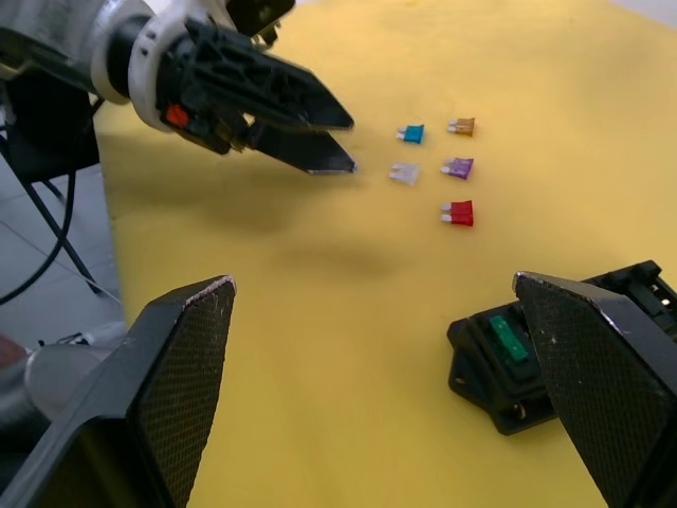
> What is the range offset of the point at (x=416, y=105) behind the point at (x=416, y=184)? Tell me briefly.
Roughly 65 millimeters.
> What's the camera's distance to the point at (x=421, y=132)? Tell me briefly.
The depth is 305 millimeters.
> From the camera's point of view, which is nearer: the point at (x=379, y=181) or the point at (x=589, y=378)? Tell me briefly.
Going with the point at (x=589, y=378).
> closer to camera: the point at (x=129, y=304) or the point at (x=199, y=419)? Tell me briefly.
The point at (x=199, y=419) is nearer.
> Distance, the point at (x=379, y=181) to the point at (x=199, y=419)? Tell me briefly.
roughly 217 millimeters
